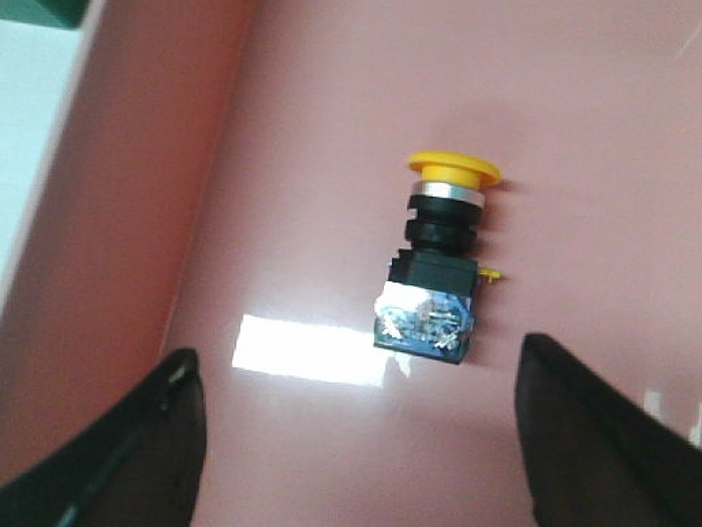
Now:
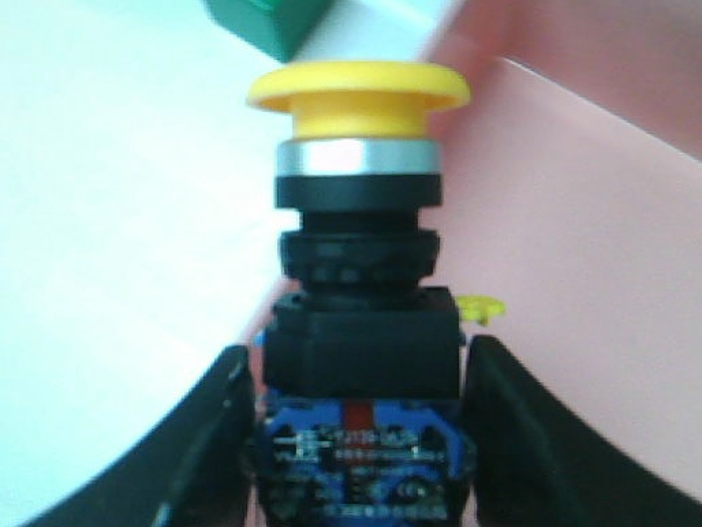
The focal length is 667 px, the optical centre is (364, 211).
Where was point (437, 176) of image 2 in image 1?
moved
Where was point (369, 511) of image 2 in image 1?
moved
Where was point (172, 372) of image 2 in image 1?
hidden
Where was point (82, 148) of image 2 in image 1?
out of view
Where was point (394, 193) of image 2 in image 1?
moved
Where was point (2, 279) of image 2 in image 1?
out of view
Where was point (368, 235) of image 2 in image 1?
moved
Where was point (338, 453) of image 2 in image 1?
moved
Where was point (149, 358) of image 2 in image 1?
hidden
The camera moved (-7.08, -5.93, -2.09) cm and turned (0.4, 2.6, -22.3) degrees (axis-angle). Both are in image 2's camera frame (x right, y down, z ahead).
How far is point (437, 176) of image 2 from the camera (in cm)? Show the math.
In image 1: it moved, so can't triangulate
Depth by eye ~ 10.2 cm
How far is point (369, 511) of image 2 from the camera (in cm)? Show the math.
In image 1: it moved, so can't triangulate
Depth by eye ~ 9.1 cm
